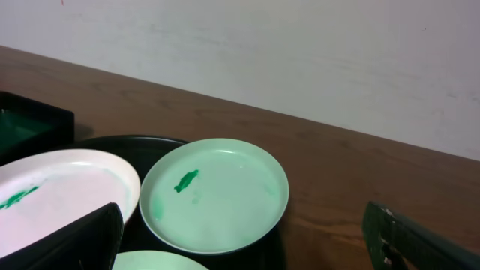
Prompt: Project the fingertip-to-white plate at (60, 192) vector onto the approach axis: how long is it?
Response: 17.1 centimeters.

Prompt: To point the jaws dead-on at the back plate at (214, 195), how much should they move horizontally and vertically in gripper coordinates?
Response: 3.2 centimeters to the left, 13.8 centimeters down.

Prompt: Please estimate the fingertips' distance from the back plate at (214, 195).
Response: 23.7 centimeters.

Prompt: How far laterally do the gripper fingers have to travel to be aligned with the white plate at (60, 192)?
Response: 22.3 centimeters to the left.

